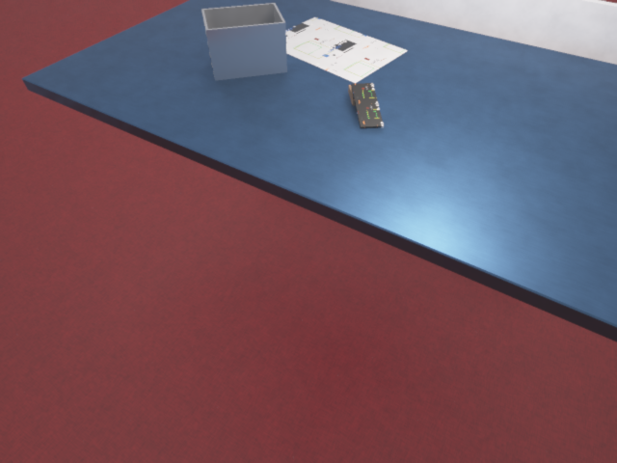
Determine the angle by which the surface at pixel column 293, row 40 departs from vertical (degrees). 90°
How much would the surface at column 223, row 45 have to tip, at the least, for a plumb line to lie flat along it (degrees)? 0°
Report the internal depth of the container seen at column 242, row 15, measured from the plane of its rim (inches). 3.9 in
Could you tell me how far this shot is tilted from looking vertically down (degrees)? 41°
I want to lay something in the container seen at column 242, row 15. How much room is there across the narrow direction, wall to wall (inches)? 4.0 in
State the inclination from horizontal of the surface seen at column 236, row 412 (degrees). 0°
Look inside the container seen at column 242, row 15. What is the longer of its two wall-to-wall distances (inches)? 5.9 in
